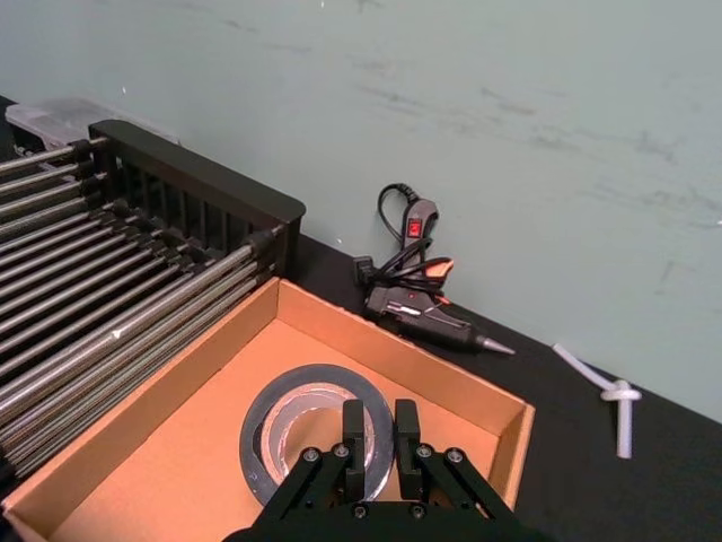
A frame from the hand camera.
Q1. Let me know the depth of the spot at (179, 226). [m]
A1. approx. 0.388 meters

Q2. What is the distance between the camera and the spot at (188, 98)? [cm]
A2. approx. 44.6 centimeters

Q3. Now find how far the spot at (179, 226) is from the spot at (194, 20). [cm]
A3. approx. 18.9 centimeters

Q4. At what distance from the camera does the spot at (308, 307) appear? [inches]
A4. approx. 13.1 inches

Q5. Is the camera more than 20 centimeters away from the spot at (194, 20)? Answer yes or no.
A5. yes

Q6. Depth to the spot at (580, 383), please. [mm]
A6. approx. 357 millimeters

